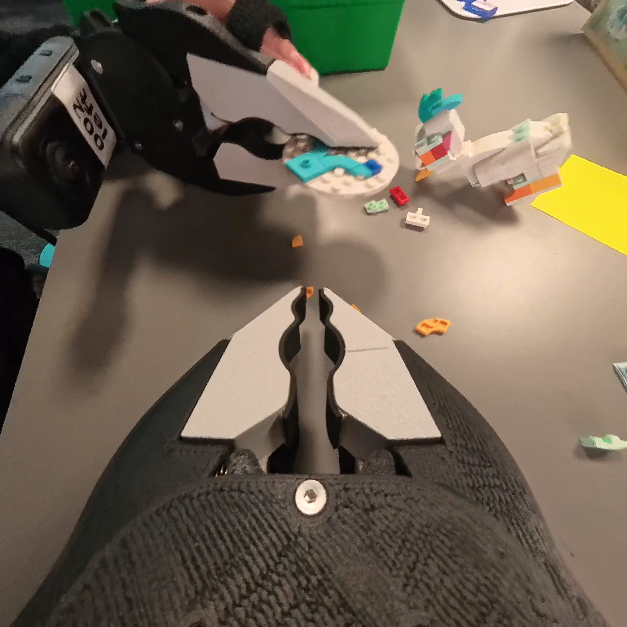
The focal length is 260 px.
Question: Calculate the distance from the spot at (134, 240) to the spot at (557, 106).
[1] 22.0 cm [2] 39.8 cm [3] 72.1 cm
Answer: 2

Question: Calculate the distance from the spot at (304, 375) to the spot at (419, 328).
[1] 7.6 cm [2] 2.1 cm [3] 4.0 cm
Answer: 1

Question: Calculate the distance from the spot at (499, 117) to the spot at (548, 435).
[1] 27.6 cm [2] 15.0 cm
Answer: 1

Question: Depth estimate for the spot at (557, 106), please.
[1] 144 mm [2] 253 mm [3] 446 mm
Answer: 2

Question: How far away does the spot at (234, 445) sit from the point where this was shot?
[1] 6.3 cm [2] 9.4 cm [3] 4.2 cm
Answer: 1

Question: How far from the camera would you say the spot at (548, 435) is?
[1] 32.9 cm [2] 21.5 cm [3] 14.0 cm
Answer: 3

